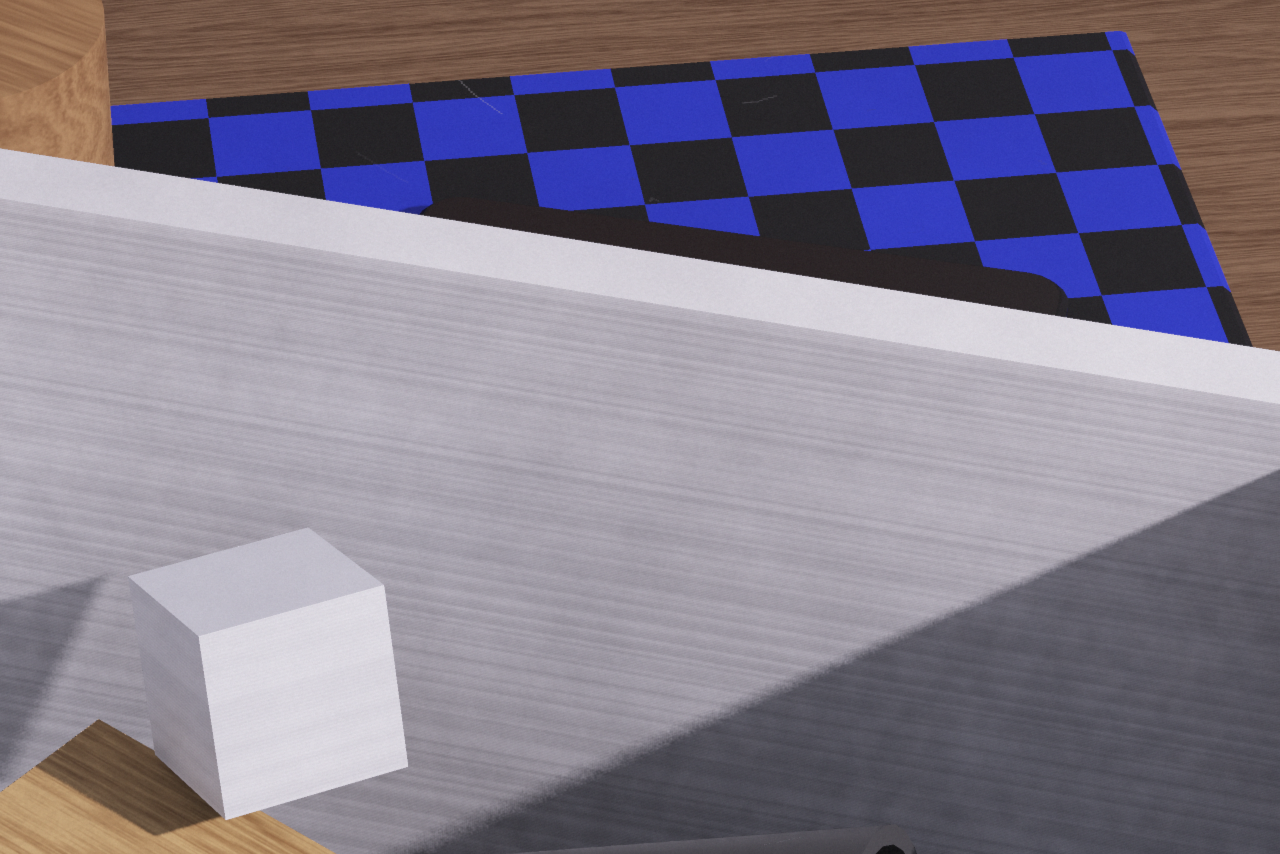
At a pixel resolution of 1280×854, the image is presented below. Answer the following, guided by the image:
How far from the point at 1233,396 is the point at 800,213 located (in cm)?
33.6

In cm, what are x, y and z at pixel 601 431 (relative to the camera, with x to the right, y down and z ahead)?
(-0.6, 0.1, 79.7)

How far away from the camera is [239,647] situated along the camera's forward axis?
2.536 feet

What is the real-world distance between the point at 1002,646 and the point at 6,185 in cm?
17.7

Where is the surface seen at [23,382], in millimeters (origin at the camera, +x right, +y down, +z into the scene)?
(-102, -7, 822)

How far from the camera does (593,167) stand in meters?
1.10

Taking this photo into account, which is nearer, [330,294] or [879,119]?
[330,294]

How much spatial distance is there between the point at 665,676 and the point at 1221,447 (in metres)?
0.11

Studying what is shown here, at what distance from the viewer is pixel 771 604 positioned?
0.81 metres

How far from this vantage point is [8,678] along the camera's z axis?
864mm

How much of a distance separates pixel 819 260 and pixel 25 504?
0.885ft

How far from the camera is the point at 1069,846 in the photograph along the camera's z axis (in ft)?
2.71

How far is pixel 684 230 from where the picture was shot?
1.07 meters

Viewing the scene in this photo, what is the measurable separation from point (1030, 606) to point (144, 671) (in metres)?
0.14

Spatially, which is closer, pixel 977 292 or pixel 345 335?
pixel 345 335

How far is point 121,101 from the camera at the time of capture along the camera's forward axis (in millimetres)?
2553

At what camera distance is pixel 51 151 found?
100.0 centimetres

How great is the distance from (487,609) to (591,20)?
1.81 metres

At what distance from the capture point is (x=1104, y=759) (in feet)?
2.67

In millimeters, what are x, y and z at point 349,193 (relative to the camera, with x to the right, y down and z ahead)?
(-64, -51, 1095)

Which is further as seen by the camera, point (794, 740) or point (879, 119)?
point (879, 119)
